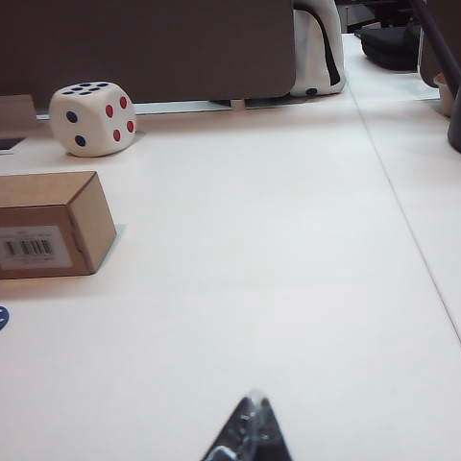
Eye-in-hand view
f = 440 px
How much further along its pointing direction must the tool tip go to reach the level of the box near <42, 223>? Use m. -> About 0.229 m along the axis.
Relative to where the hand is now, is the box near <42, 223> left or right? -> The answer is left.
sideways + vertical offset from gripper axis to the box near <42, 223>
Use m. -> Go 0.194 m to the left and 0.094 m down.
